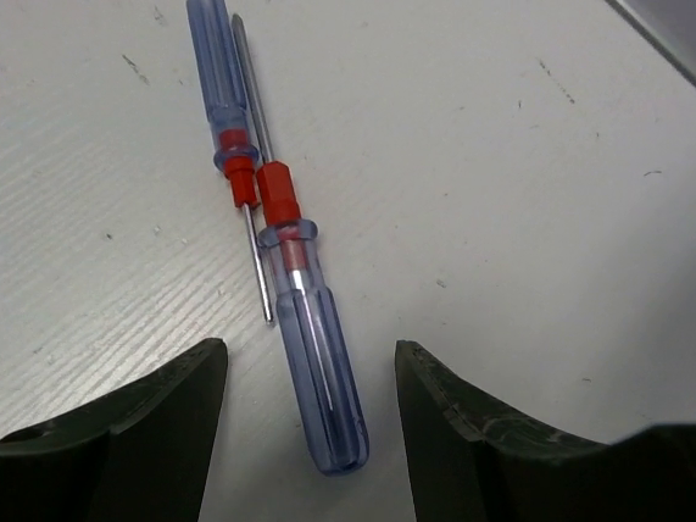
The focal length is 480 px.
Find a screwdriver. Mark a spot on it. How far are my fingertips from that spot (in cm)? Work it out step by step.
Where the fingertips would meet: at (308, 351), depth ~ 14.9 cm
Screwdriver: at (323, 378), depth ~ 15.1 cm
Ahead = object depth - fingertip depth = 15.1 - 14.9 = 0.2 cm
Right of the fingertips ~ 0.5 cm
Down from the fingertips ~ 0.9 cm
Total distance = sqrt(ahead**2 + right**2 + down**2) = sqrt(0.2**2 + 0.5**2 + 0.9**2) = 1.0 cm
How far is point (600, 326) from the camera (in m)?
0.186
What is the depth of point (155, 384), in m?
0.105
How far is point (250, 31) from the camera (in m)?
0.188
